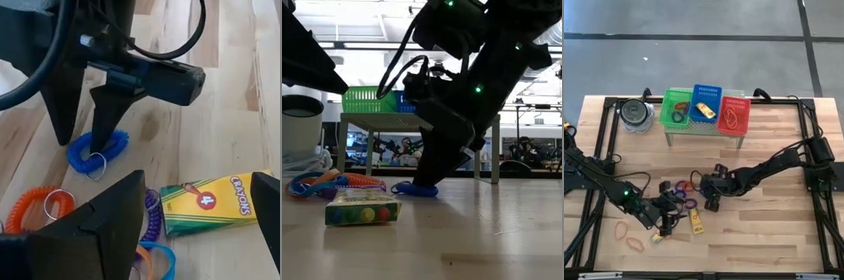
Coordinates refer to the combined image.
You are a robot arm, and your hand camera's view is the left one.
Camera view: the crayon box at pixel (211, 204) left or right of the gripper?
right
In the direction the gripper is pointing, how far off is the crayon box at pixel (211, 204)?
72 mm
